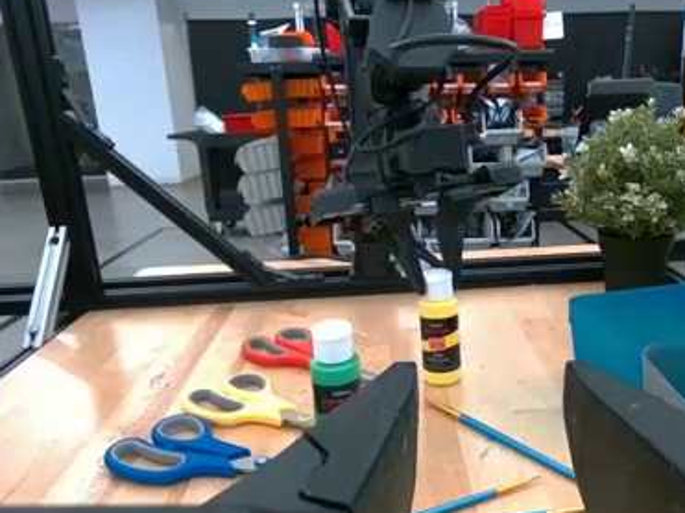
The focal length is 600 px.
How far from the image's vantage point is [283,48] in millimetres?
2594

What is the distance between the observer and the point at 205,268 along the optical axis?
860 mm

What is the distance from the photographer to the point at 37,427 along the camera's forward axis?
0.513 metres

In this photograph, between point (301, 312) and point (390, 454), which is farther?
point (301, 312)

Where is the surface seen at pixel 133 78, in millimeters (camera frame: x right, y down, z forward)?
(-1598, -1386, 5028)

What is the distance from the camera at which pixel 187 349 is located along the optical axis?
2.113ft

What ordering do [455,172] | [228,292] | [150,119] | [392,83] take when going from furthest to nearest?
[150,119]
[228,292]
[455,172]
[392,83]

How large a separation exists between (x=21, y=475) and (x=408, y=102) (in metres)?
0.395

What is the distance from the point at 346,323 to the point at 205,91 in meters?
4.454

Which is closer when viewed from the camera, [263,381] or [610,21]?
[263,381]

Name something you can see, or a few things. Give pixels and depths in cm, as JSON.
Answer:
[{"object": "yellow paint bottle", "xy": [442, 342], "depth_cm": 49.8}, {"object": "table", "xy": [475, 386], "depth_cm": 50.6}]

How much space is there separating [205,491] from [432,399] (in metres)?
0.185

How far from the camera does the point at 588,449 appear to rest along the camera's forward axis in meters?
0.086

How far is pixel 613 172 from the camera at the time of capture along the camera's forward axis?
60.8 centimetres

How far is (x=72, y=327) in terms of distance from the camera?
0.736 meters

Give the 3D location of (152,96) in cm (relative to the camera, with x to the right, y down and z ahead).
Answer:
(-146.8, -125.4, 505.0)

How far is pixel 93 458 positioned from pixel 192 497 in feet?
0.337

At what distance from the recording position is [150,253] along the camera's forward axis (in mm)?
3724
